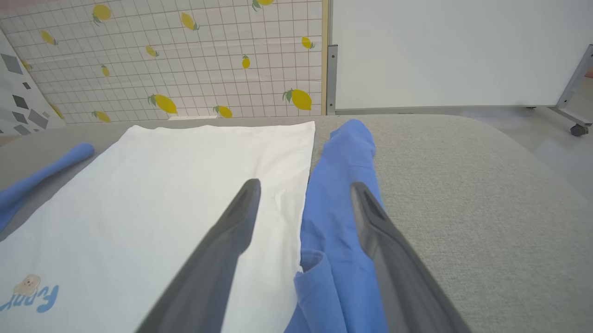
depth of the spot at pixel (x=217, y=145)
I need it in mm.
~368 mm.
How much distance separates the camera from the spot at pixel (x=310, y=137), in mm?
~374 mm.
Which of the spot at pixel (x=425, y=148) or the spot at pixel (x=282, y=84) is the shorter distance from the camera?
The spot at pixel (x=425, y=148).
